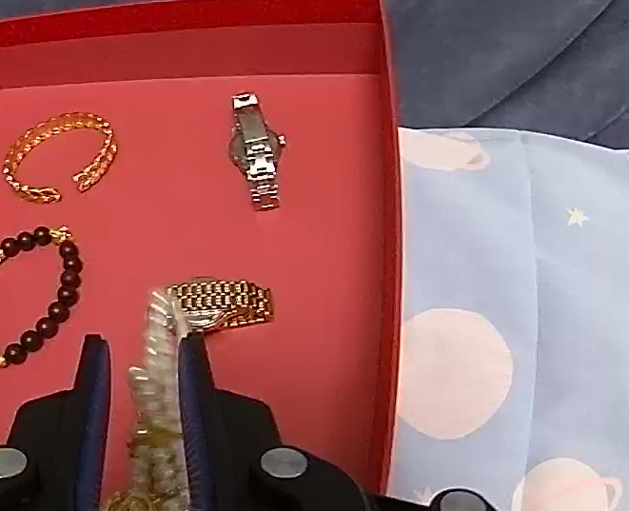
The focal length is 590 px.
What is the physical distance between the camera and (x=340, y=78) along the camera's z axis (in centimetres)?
29.2

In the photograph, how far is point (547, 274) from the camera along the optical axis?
0.703 ft

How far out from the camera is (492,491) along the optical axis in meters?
0.172

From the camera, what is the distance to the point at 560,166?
0.799 feet

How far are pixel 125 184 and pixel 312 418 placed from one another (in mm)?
141

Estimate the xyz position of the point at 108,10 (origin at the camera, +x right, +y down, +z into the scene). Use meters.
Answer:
(-0.102, -0.127, 0.271)

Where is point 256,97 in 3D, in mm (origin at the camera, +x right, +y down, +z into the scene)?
(-28, -79, 288)

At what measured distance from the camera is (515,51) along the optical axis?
63.1 cm

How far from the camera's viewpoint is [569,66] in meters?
0.630

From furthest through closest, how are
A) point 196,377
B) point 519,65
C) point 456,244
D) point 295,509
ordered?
point 519,65 → point 456,244 → point 196,377 → point 295,509

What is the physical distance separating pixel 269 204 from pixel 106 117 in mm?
112

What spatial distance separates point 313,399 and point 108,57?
0.216m

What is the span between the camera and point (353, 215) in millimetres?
240

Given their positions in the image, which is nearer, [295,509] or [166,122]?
[295,509]

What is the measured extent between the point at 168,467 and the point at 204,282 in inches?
4.00

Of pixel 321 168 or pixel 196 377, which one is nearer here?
pixel 196 377

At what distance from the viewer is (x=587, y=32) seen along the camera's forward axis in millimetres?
603

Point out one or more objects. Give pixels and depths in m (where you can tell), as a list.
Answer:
- silver watch (260,152): 0.249 m
- gold bangle (60,157)
- gold watch (226,304): 0.204 m
- dark bead bracelet (19,297)
- red tray (393,247): 0.181 m
